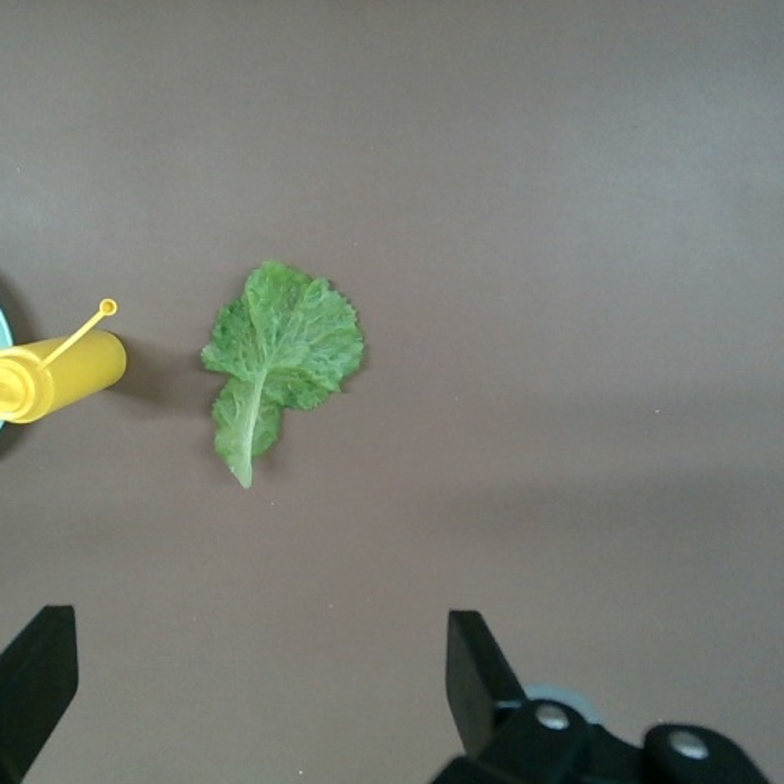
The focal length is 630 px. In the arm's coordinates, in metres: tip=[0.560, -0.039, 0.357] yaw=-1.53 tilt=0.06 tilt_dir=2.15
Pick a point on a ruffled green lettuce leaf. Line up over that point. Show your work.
Ruffled green lettuce leaf: at (278, 360)
Where the gripper would land: (316, 403)
Error right in the picture: about -0.029 m
Error up in the picture: about 0.037 m
Picture right, in the arm's axes = (cos(yaw), sin(yaw)) = (cos(-1.53), sin(-1.53)) = (0.041, -0.999)
Picture up, in the arm's axes = (-sin(yaw), cos(yaw)) = (0.999, 0.041)
Move = error right * picture right + error up * picture up = -0.029 * (0.041, -0.999) + 0.037 * (0.999, 0.041) = (0.036, 0.030) m
Goal = tip + move = (0.560, -0.039) + (0.036, 0.030) = (0.596, -0.009) m
Distance to move = sqrt(0.036^2 + 0.030^2) = 0.047 m
Already lined up (within 0.02 m)? 0.047 >= 0.02, so no
